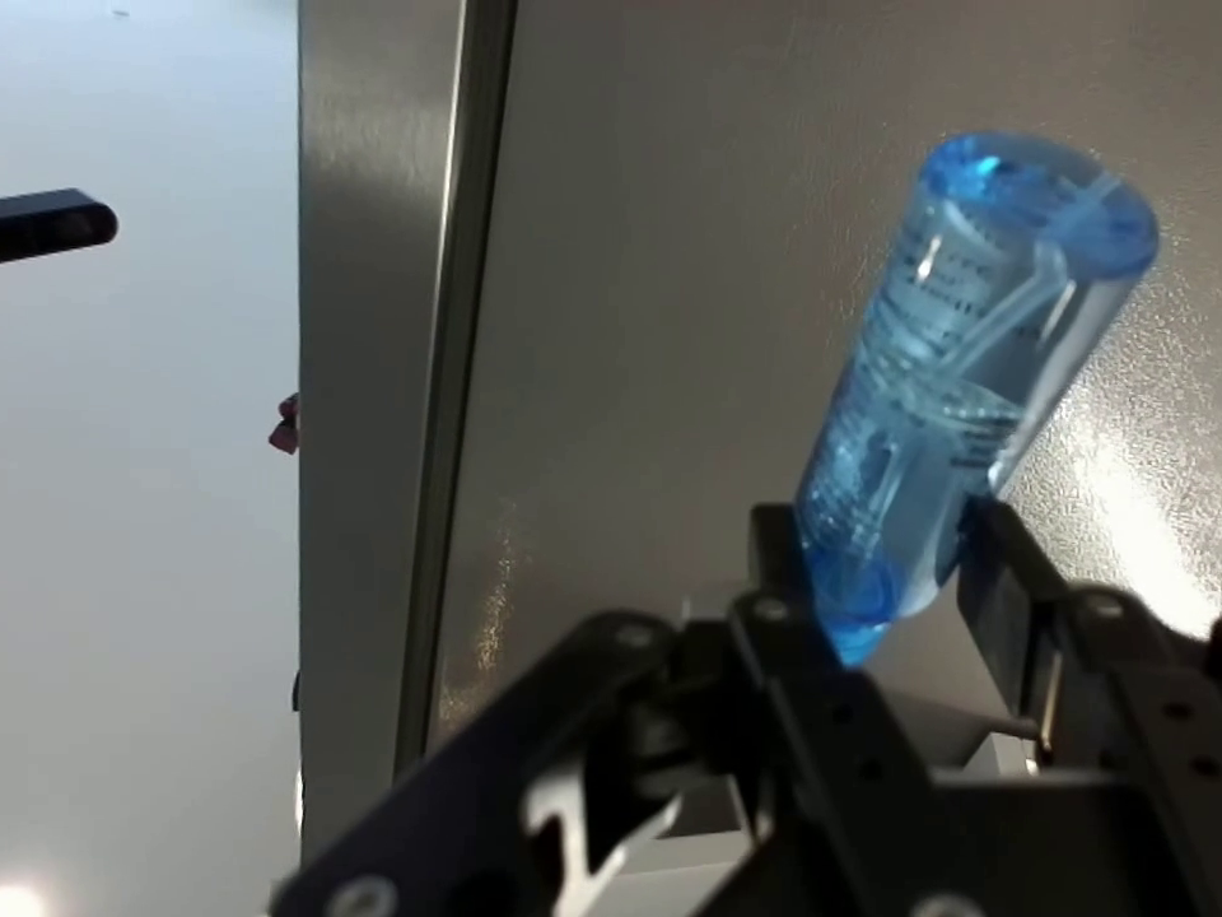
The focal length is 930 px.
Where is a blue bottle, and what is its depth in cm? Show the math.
Pixel: (968, 344)
Edges: (857, 338), (1027, 449)
Apparent size = √((1027 - 857)² + (449 - 338)²) = 203 px
Actual size ≈ 3.1 cm
Distance from the camera = focal length · actual size / apparent size = 930 · 3.1 / 203 = 14.2 cm
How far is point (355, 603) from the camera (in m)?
0.542
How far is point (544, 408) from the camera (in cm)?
47.2
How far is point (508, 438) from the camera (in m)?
0.482
